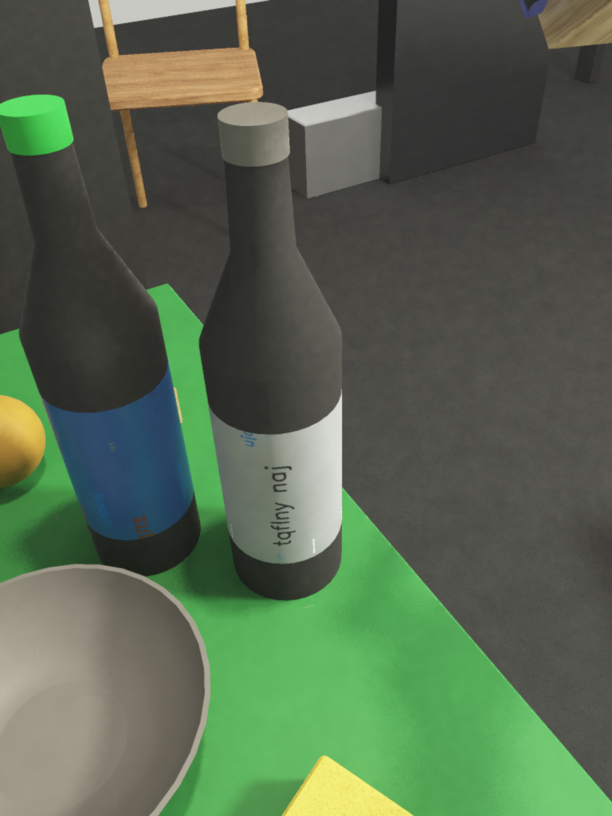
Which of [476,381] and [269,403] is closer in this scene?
[269,403]

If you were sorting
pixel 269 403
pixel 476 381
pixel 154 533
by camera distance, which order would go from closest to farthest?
pixel 269 403
pixel 154 533
pixel 476 381

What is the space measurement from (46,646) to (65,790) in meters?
0.086

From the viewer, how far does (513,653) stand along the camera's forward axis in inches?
42.98

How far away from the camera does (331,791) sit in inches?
13.73

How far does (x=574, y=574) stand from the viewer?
1.198 m

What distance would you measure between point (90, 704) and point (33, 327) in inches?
8.71

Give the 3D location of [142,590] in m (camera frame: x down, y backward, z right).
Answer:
(0.110, -0.427, -0.099)

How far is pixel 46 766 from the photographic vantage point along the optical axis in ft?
1.272

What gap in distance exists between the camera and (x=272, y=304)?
336 mm

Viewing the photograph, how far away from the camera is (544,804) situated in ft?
1.210

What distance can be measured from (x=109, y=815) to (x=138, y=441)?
0.643 ft

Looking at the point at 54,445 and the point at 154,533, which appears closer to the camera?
the point at 154,533

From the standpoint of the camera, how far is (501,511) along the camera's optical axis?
1.308m

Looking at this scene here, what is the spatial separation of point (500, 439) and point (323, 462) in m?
1.124

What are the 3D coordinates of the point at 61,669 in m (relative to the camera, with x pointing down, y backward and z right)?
(0.159, -0.430, -0.149)

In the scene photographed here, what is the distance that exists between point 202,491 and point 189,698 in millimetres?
183

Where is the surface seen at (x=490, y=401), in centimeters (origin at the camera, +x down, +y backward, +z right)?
(-1.5, -154.5, 40.4)

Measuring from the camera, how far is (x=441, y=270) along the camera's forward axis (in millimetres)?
1976

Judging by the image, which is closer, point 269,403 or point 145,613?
point 269,403

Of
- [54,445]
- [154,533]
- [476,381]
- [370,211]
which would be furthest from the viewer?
[370,211]

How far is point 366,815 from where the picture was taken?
1.116ft

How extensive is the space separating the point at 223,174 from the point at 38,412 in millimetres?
2090
